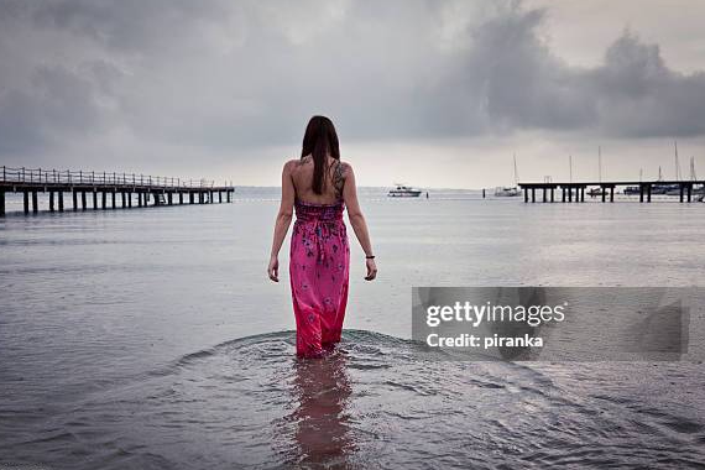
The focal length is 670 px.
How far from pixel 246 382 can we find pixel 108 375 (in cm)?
115

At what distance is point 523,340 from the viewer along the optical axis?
258 inches

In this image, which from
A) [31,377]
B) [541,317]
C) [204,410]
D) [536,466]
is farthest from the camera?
[541,317]

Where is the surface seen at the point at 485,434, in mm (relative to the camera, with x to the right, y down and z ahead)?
(764, 1149, 3875)

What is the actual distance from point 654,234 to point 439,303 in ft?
58.9

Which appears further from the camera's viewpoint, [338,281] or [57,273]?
[57,273]

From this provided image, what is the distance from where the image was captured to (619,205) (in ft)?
246

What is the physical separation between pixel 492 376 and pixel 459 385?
384 mm

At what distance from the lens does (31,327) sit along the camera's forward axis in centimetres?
729

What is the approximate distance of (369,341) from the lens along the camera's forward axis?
257 inches

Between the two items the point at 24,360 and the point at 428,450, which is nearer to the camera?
the point at 428,450

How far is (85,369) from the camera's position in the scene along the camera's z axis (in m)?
5.45

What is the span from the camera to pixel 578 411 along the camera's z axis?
169 inches

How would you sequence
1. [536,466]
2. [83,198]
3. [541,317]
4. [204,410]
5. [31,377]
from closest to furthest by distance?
[536,466] → [204,410] → [31,377] → [541,317] → [83,198]

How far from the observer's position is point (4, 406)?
437 centimetres

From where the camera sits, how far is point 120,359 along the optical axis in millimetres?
5838

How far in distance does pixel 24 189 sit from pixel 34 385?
49280 mm

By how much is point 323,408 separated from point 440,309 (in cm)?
479

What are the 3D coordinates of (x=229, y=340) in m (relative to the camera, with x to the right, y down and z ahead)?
(-1.23, 1.05, 6.69)

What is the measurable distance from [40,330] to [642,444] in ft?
19.5

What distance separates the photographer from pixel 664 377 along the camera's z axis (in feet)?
16.8

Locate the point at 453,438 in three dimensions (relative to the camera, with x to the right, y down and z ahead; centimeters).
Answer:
(57, 116, 383)

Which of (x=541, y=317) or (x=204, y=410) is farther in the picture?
(x=541, y=317)
